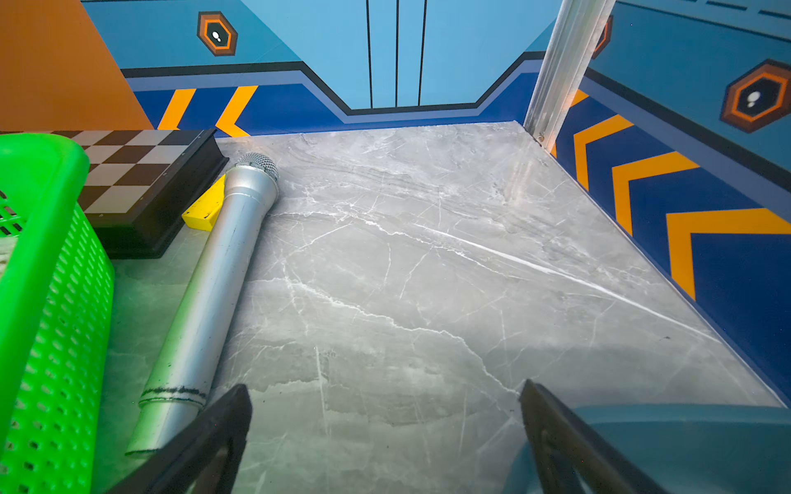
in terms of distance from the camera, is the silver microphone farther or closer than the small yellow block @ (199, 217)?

closer

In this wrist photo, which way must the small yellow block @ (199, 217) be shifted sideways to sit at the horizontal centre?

right

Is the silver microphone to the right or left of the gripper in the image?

left

